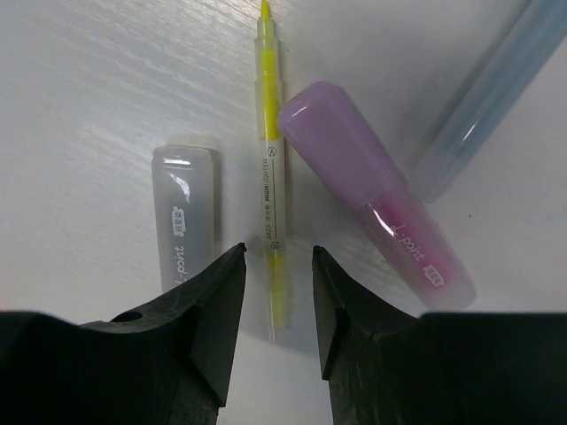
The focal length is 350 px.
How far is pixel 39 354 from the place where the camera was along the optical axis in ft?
0.117

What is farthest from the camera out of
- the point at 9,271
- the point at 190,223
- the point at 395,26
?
the point at 9,271

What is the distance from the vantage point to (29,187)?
0.145 meters

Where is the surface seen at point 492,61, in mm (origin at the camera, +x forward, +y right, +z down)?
(114, 67, -49)

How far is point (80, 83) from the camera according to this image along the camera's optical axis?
12.7cm

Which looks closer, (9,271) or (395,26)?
(395,26)

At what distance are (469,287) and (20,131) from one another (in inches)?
7.85

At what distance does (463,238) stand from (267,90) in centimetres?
10.4

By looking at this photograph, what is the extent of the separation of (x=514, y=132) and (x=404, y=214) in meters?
0.053

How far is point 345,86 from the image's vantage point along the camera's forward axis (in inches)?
4.96

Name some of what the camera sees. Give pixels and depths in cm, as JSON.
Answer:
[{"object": "light blue pen", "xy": [487, 98], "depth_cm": 11.6}, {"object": "grey-capped marker", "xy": [183, 217], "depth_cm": 13.6}, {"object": "thin yellow pen", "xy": [270, 177], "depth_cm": 13.9}, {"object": "purple marker", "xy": [372, 199], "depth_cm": 12.8}]

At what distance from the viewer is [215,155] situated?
0.138 m

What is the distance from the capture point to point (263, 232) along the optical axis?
149 millimetres

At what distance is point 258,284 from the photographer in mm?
164

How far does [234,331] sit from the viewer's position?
125 millimetres

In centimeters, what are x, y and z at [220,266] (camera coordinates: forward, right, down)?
(11.7, -2.4, 1.9)

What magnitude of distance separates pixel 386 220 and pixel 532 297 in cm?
9.4

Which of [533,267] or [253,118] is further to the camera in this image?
[533,267]
